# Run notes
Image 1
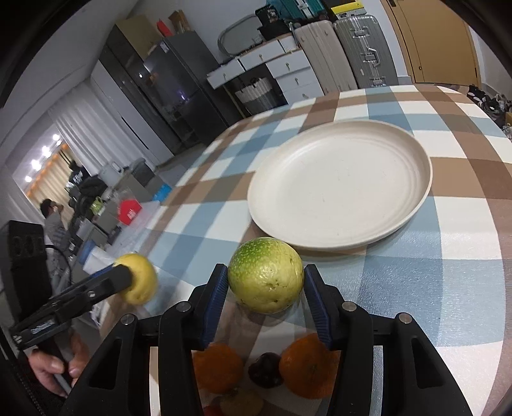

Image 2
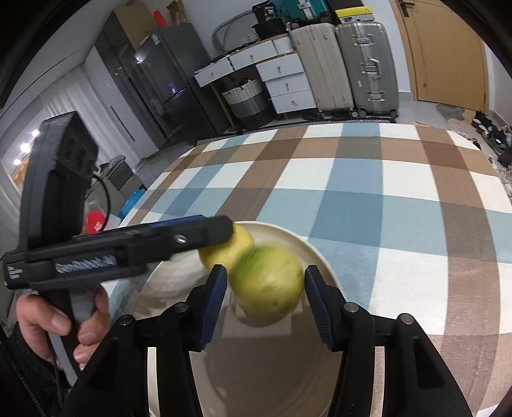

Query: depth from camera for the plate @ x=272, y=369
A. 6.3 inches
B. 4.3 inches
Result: B.
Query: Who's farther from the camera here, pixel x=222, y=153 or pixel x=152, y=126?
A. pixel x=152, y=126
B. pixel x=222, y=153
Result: A.
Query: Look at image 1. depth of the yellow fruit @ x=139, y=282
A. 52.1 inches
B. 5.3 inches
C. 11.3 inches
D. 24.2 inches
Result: B.
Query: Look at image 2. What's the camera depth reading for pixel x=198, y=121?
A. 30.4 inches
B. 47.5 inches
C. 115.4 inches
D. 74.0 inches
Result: D.
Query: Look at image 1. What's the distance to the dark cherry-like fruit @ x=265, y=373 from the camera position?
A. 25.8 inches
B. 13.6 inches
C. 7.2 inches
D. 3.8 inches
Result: D.
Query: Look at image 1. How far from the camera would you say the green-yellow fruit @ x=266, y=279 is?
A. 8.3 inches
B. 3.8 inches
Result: B.
